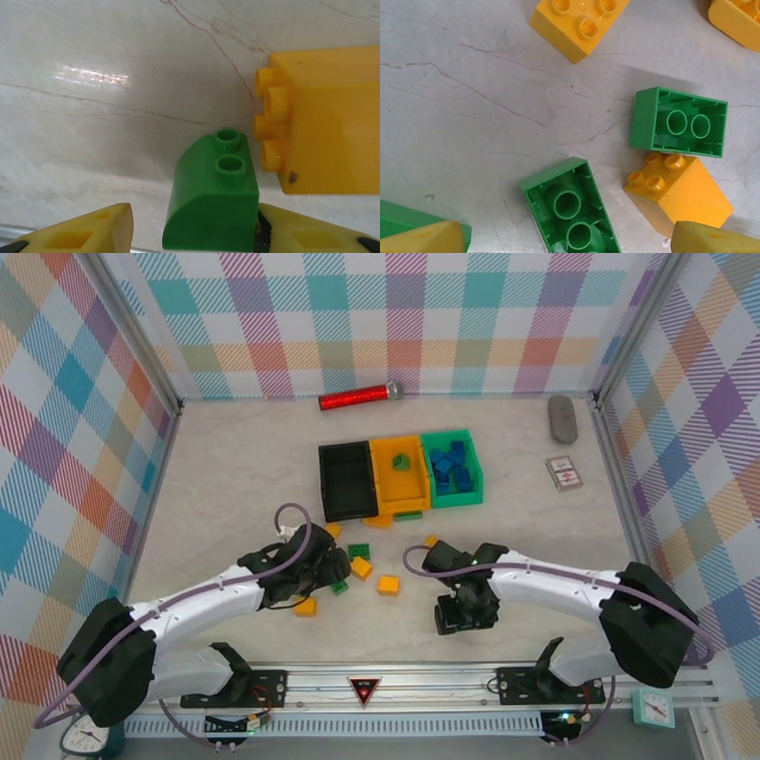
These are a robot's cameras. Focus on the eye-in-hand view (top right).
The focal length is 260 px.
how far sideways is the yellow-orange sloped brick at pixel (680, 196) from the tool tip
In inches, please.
2.1 in right
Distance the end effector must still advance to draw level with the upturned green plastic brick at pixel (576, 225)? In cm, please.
2.5 cm
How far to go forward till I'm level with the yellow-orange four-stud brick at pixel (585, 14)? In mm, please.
66 mm
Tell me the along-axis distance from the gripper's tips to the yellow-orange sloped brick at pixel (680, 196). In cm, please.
3.2 cm
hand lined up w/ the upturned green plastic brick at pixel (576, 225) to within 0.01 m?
No
